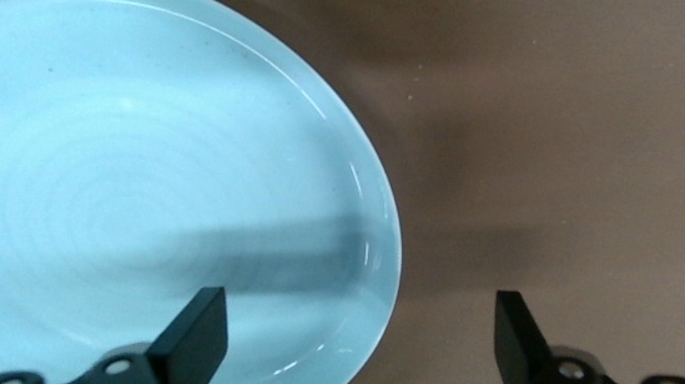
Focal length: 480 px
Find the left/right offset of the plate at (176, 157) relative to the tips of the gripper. Left: 2.4 inches.
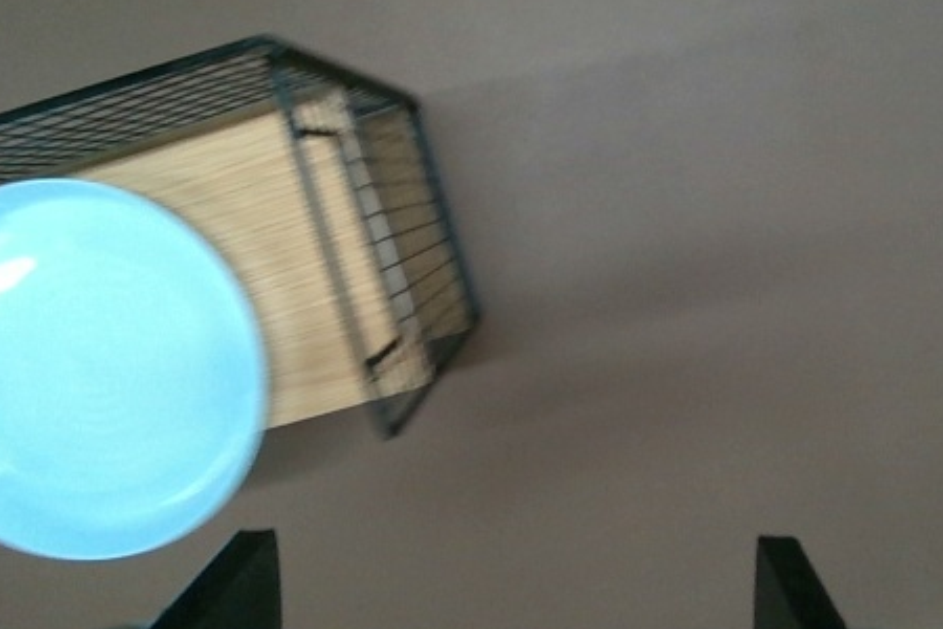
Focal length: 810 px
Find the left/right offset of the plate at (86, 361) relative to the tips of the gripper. Left: 8.8 inches.
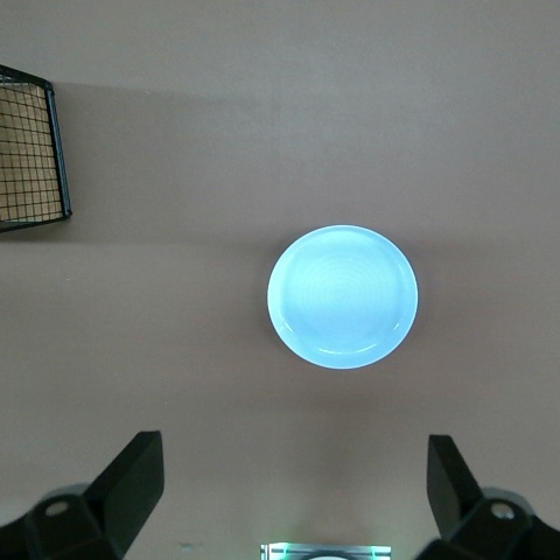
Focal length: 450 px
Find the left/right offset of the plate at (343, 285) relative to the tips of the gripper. Right: 1.3 inches.
